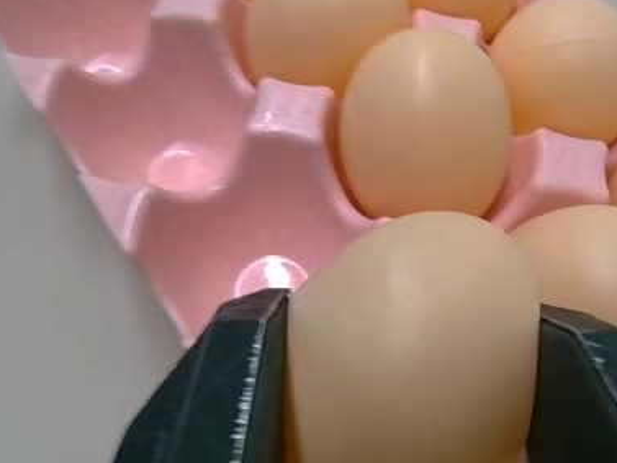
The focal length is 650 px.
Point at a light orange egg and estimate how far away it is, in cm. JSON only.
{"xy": [423, 146], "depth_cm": 13.3}
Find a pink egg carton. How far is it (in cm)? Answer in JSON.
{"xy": [205, 167], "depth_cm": 16.9}
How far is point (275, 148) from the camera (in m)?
0.144
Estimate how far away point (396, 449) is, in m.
0.081
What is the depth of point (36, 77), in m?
0.151
